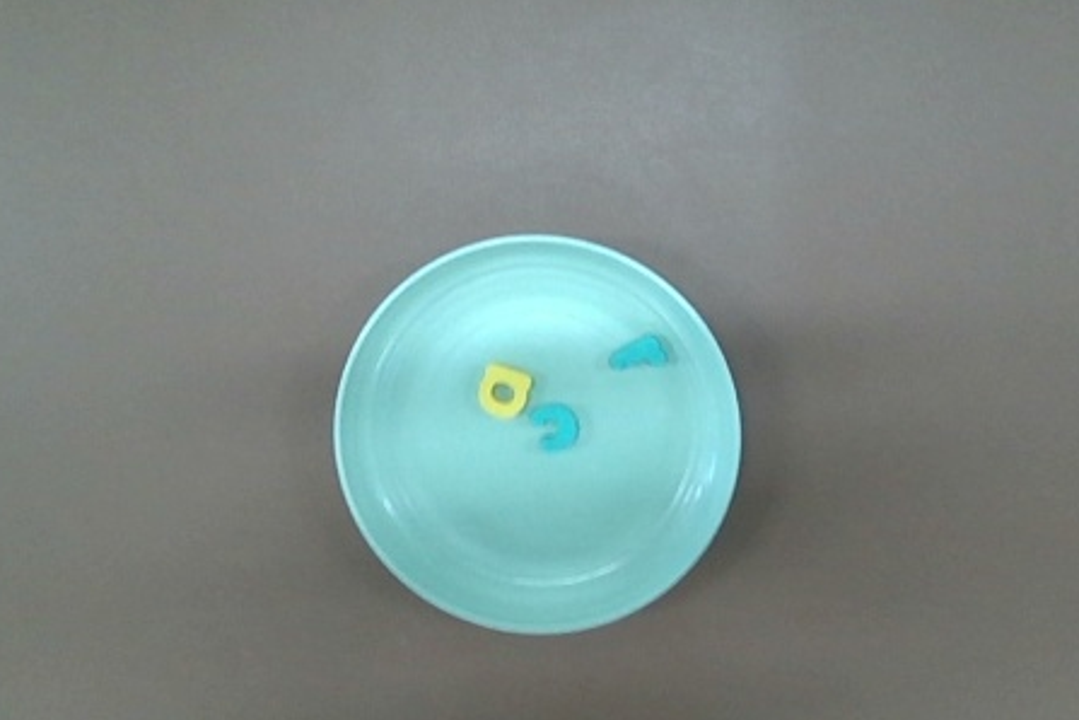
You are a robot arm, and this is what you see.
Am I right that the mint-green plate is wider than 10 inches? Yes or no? No.
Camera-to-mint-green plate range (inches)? 19 inches.
